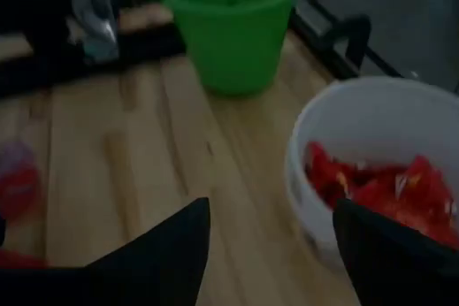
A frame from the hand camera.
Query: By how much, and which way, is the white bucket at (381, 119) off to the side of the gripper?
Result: That's 10.0 cm to the right.
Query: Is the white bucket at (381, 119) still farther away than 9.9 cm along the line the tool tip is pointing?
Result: yep
